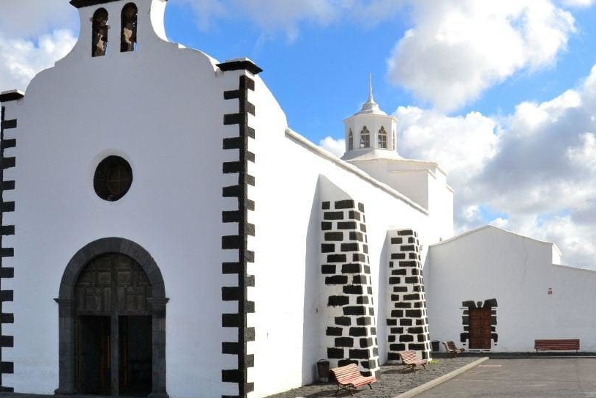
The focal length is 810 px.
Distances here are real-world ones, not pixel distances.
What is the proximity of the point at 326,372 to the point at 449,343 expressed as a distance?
398 inches

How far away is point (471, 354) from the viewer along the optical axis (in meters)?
28.7

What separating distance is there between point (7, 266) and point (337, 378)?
7439mm

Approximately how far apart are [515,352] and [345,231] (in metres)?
12.9

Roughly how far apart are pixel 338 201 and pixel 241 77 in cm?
474

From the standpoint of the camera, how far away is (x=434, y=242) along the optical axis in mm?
32235

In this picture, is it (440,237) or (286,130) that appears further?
(440,237)

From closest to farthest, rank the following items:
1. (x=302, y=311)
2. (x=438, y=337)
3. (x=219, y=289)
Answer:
(x=219, y=289) < (x=302, y=311) < (x=438, y=337)

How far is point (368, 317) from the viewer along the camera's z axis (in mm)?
18305

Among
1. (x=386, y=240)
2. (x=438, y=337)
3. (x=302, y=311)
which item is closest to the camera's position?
(x=302, y=311)

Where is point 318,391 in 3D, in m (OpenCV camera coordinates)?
(0.41, 3.92, 16.57)

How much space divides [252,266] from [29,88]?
6523 millimetres

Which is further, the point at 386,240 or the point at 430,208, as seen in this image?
the point at 430,208

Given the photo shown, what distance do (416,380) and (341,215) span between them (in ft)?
13.7

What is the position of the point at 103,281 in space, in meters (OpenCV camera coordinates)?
(-3.85, 1.63, 16.13)

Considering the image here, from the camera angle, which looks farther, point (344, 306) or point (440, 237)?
point (440, 237)

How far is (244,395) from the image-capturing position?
1474cm

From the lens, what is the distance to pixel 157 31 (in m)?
16.2

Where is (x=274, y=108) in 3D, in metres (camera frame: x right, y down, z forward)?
(-0.47, -1.86, 16.61)

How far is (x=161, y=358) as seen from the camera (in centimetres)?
1536

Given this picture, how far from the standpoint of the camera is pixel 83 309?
53.3ft

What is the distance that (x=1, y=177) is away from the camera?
1766 cm

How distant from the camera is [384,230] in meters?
24.1
